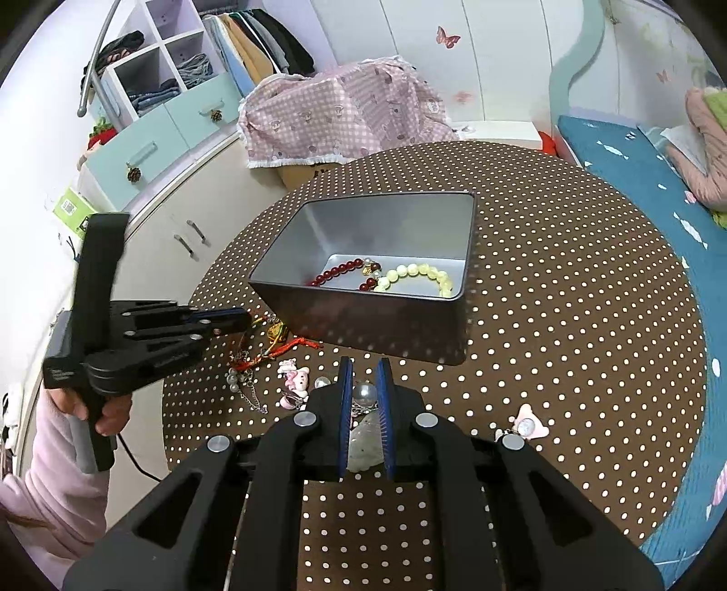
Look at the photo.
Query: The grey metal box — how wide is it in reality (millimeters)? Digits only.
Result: 158
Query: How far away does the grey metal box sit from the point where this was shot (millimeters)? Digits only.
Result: 230
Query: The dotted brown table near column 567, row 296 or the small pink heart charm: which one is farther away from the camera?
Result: dotted brown table
